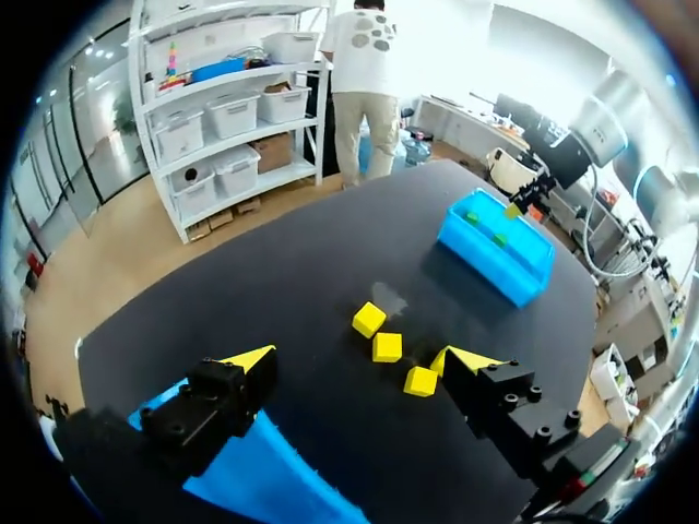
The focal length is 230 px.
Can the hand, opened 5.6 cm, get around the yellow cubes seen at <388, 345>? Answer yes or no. Yes
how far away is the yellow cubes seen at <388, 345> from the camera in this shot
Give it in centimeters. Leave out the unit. 26.1
